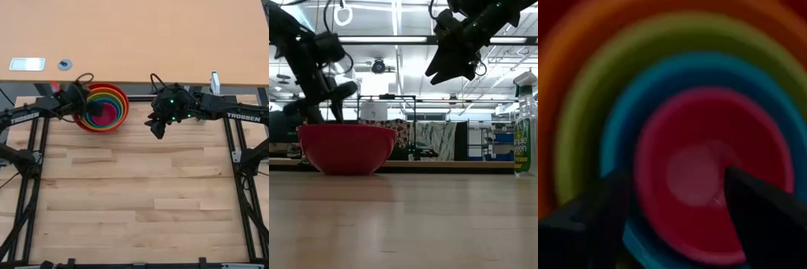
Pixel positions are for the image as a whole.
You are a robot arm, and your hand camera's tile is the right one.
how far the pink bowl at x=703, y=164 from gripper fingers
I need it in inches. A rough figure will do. 3
